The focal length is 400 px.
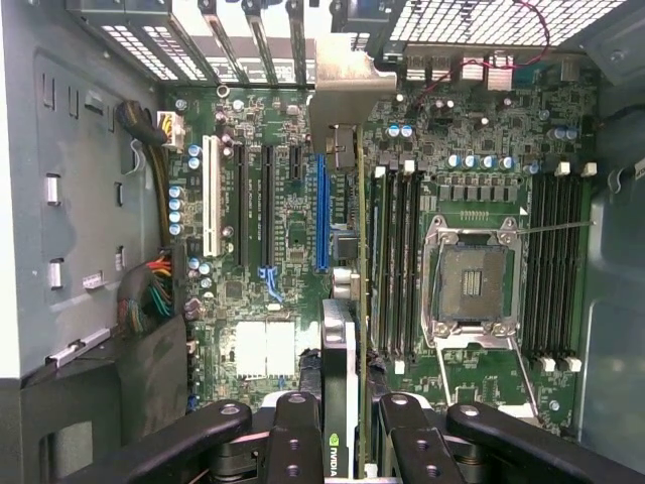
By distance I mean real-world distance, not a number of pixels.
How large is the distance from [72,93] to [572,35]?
0.938 ft

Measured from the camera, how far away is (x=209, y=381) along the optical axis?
308mm

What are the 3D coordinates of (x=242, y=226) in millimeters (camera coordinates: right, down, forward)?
(-59, -15, 297)

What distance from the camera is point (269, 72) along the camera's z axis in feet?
0.859

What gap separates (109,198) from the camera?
0.226 metres

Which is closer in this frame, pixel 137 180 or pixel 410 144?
pixel 137 180

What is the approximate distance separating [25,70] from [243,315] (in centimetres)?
20.0

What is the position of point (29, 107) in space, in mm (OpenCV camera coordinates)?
(-120, -57, 162)

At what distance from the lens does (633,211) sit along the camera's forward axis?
26.7 centimetres

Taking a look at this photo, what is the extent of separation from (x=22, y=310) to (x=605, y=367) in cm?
36.0

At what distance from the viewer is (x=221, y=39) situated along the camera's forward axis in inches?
8.37

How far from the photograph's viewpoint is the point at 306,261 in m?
0.302

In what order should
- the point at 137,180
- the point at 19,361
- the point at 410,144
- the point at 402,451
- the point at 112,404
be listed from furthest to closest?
the point at 410,144 → the point at 137,180 → the point at 112,404 → the point at 19,361 → the point at 402,451

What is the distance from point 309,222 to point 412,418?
0.214 m

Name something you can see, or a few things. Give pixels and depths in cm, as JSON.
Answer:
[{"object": "motherboard", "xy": [292, 232], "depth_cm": 30.0}]

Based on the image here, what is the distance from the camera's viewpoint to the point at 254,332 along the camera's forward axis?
0.302m

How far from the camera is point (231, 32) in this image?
20.5 centimetres

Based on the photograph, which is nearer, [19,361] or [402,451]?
[402,451]
